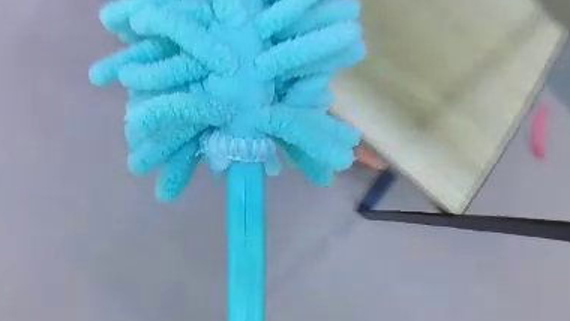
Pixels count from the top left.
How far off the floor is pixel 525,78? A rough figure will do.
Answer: It's 16cm up.
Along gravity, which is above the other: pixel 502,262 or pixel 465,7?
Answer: It's pixel 465,7.
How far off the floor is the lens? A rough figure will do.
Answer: The camera is at 42cm.
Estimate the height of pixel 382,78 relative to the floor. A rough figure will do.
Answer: Its height is 16cm.
